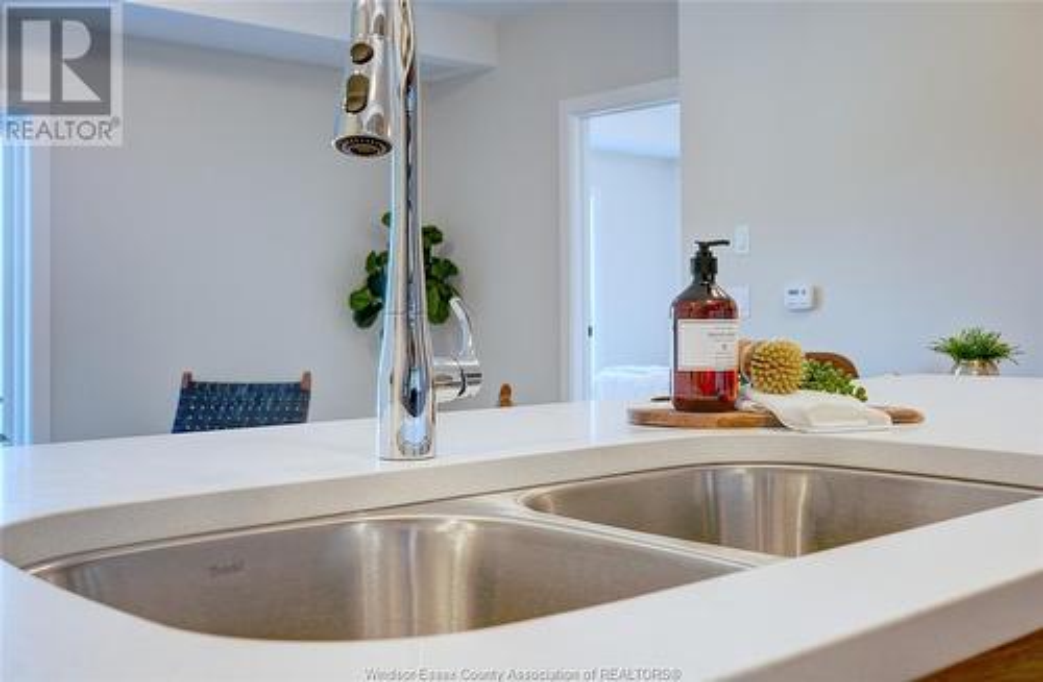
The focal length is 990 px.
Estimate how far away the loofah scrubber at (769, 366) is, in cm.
128.1
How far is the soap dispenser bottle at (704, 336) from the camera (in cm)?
123.3
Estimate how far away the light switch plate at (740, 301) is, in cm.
344.9
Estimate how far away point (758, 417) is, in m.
1.218
